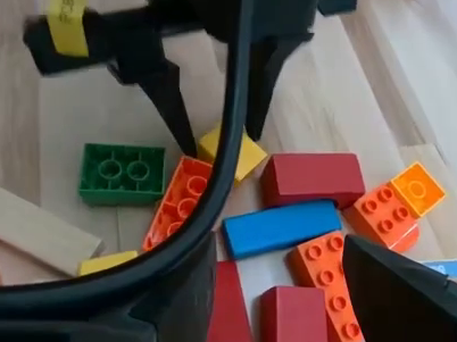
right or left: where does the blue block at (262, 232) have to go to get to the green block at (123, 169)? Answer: Left.
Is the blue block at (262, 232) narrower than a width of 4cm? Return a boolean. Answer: True
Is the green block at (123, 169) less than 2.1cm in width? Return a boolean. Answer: False
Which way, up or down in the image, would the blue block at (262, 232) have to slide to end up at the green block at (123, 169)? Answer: Up.
